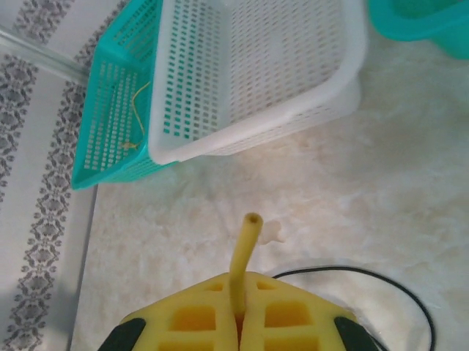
Seen from the gripper's frame, the fingertips reach the white basket at 251,72 by moving 0.03 m to the right, 0.03 m up and 0.36 m forward.
Seen from the gripper's frame, the fingertips reach the teal basket at 440,21 by moving 0.12 m to the right, 0.08 m up and 0.12 m forward.
